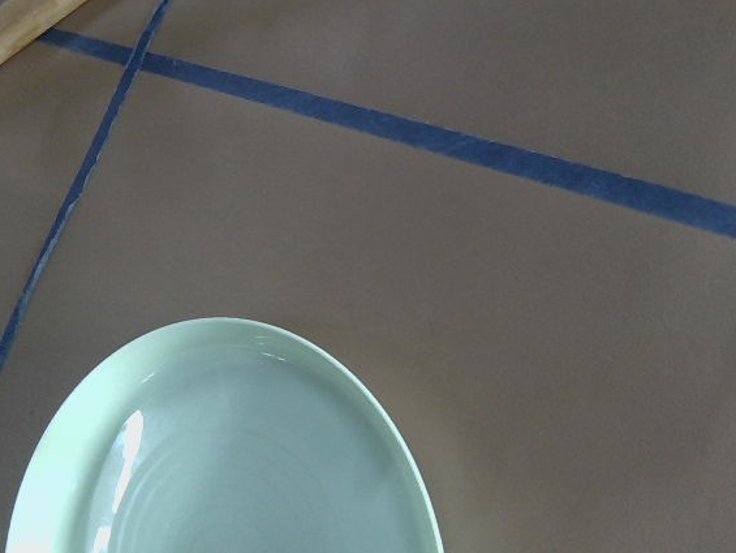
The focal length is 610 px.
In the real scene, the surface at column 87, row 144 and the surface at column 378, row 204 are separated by 17 cm, point to point.
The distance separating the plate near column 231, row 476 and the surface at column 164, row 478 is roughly 3 cm.
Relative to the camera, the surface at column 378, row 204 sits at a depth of 24 cm.
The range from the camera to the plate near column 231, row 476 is 23 cm.
